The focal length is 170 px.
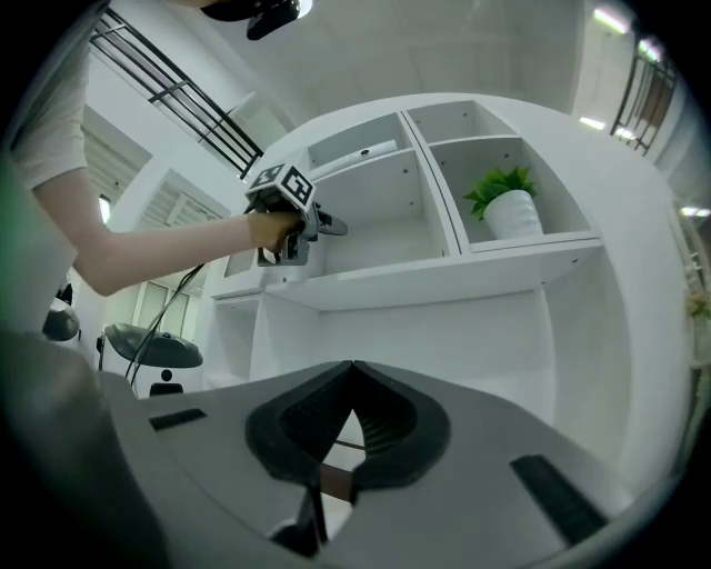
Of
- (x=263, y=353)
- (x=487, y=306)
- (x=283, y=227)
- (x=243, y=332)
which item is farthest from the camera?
(x=243, y=332)

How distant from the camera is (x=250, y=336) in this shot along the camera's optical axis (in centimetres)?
55.2

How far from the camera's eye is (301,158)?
1.787ft

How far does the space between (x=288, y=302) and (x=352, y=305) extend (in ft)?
0.578

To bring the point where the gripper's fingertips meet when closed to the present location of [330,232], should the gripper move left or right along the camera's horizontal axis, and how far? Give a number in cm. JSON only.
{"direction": "left", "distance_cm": 4.4}

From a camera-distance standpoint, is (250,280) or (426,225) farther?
(426,225)

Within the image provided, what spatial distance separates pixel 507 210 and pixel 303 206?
1.126ft

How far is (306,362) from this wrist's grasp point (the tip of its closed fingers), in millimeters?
415

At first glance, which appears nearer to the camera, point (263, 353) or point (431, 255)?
point (263, 353)

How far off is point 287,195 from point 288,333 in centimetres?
33.2

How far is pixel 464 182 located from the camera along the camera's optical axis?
392 mm

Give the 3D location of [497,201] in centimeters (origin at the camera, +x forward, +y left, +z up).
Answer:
(23.2, -25.3, 14.5)

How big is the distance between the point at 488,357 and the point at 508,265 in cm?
25.8

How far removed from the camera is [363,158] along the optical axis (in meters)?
0.388

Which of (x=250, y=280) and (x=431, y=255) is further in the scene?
(x=431, y=255)

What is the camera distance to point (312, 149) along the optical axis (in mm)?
589

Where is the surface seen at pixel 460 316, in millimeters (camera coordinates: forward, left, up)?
(393, -271, -89)

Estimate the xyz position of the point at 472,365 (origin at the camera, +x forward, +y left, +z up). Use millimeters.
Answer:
(341, -286, -205)

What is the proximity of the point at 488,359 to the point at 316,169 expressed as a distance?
71.7cm

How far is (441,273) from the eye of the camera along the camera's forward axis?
256 millimetres

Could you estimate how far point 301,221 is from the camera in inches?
10.66

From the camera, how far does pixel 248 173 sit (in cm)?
181.1

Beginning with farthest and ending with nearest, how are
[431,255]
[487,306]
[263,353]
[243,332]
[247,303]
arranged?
[243,332] > [431,255] > [247,303] > [487,306] > [263,353]

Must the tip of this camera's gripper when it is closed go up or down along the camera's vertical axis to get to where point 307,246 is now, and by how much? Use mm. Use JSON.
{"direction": "up", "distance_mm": 116}

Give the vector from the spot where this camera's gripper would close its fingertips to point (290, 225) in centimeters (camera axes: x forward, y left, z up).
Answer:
(15.3, 10.3, 14.8)

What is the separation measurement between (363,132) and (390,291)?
2.061ft

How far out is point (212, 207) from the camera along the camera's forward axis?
1366 millimetres
